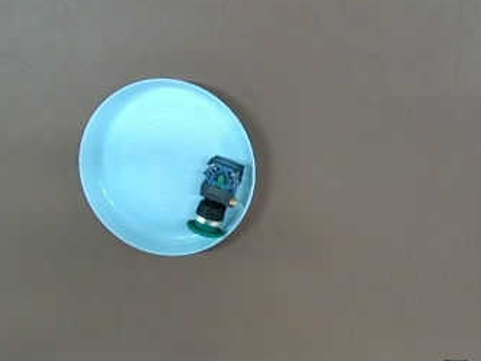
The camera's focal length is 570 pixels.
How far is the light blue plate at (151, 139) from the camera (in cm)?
58.3
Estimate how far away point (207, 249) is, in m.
0.611
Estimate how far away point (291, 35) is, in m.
0.560
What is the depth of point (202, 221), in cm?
57.4
